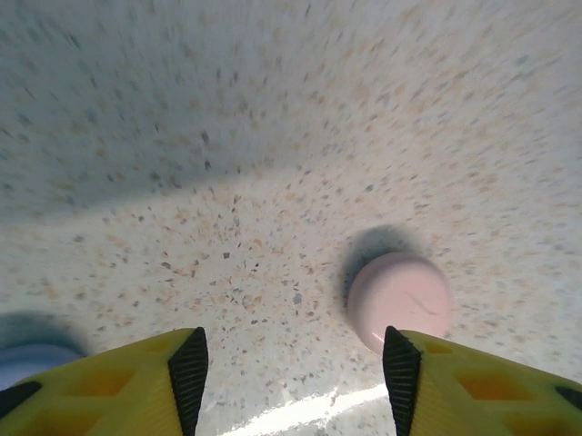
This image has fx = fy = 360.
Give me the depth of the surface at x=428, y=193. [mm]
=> 178 mm
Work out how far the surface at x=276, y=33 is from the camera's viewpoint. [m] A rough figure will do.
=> 0.16 m
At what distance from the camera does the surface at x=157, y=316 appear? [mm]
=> 152 mm
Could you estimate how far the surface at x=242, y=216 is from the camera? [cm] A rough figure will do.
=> 16 cm
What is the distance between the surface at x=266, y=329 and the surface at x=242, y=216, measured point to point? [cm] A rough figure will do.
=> 5 cm
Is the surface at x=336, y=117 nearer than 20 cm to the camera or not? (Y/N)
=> Y
